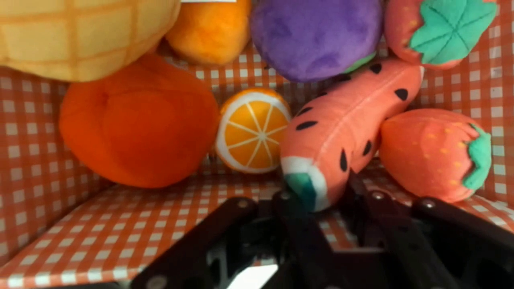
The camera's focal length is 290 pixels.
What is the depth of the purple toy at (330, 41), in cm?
16.9
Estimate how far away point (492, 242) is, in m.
0.096
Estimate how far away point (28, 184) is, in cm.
14.7
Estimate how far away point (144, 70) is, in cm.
14.0
